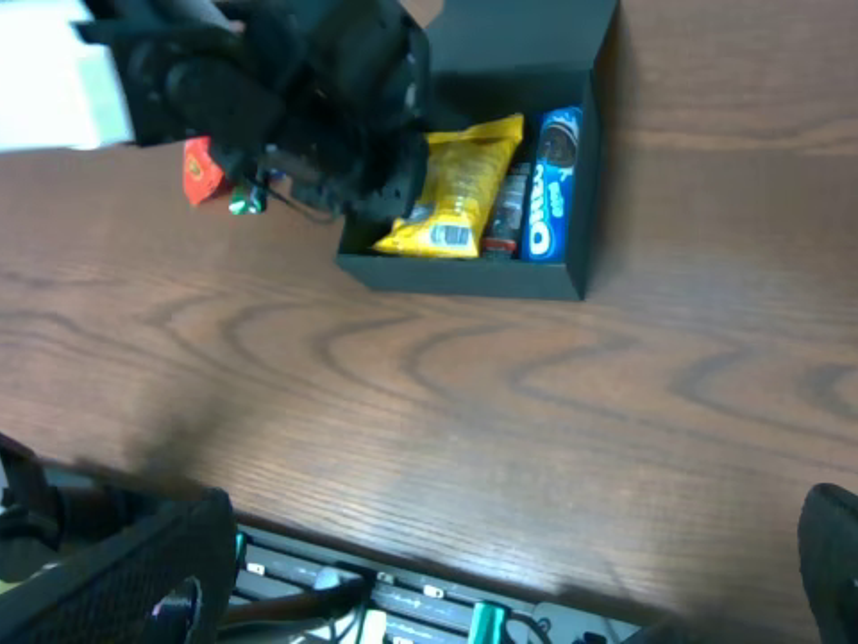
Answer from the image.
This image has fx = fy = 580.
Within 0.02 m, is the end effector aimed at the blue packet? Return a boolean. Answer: False
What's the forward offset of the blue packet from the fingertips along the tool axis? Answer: 0.435 m
